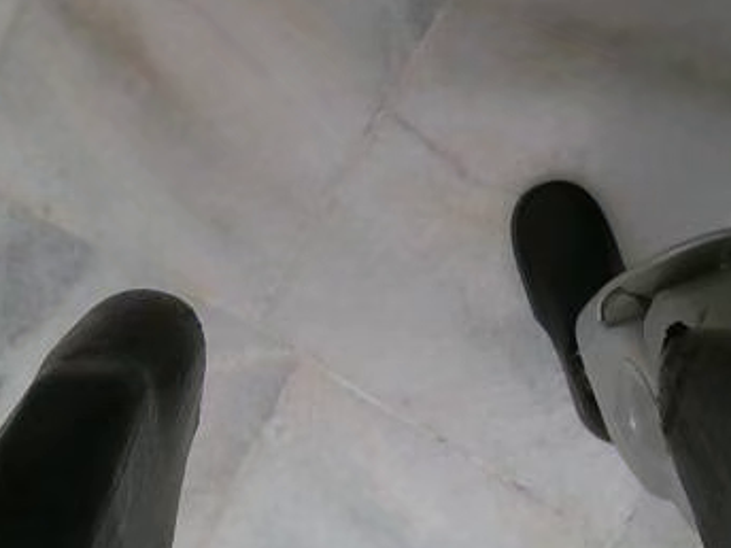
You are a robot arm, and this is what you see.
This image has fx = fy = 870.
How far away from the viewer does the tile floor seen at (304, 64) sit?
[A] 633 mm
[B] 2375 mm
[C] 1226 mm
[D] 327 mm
A
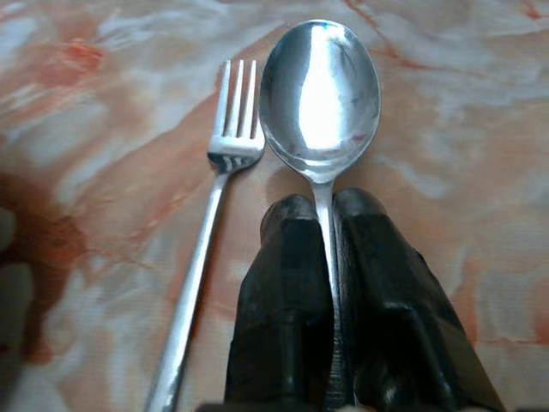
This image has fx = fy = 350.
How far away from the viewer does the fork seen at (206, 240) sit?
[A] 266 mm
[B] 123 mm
B
